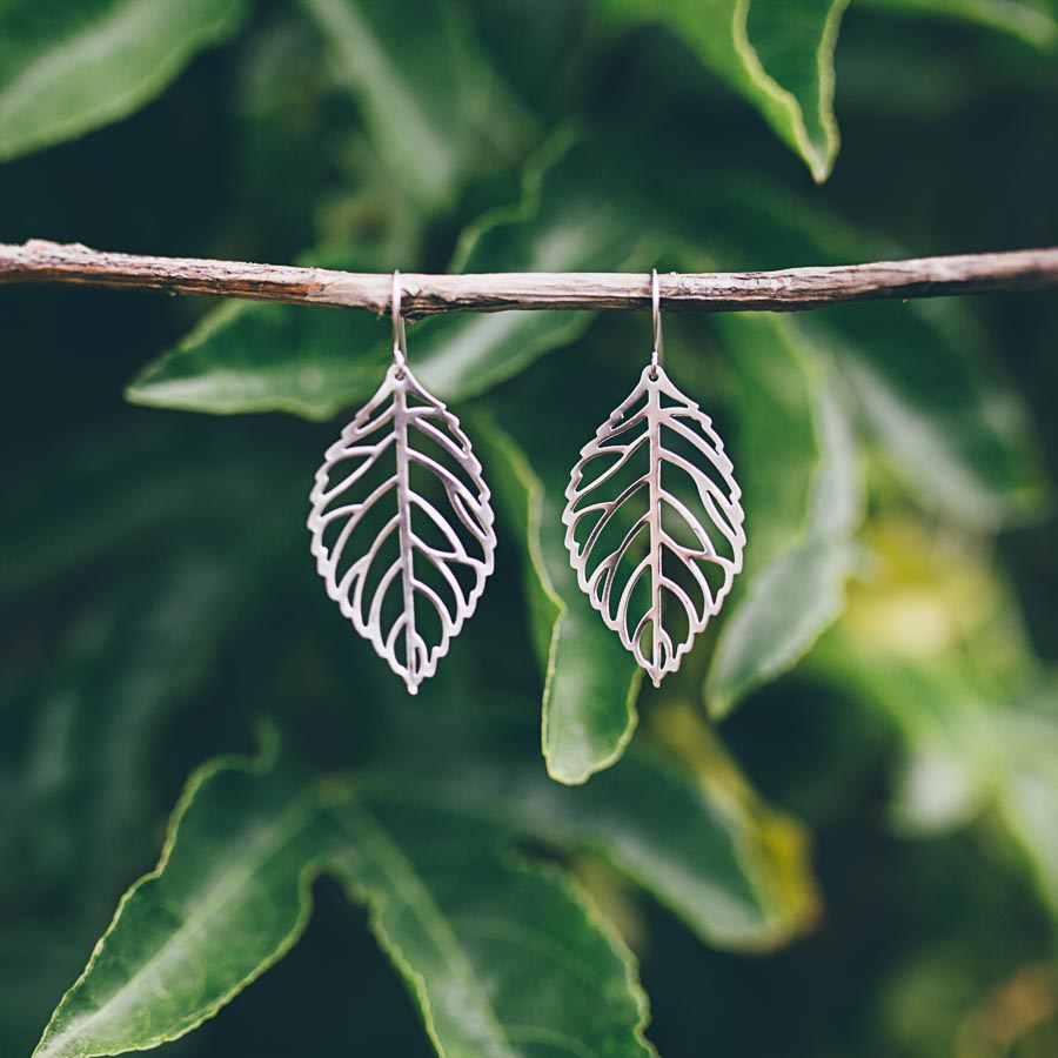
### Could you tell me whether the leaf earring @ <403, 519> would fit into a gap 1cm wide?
no

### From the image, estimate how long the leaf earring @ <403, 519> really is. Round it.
approximately 5cm

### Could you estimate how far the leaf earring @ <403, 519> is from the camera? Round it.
approximately 19cm

